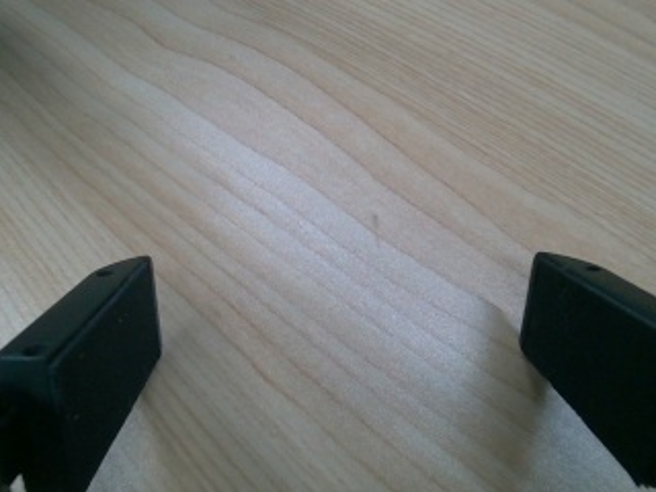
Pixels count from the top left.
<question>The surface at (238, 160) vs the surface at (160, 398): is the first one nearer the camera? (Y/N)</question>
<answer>N</answer>
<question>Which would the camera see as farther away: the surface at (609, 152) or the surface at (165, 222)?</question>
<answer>the surface at (609, 152)</answer>
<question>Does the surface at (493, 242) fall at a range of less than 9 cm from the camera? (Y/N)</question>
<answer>N</answer>
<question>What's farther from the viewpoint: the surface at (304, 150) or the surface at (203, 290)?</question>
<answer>the surface at (304, 150)</answer>
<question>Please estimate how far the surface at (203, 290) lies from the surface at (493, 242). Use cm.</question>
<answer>7.5 cm</answer>
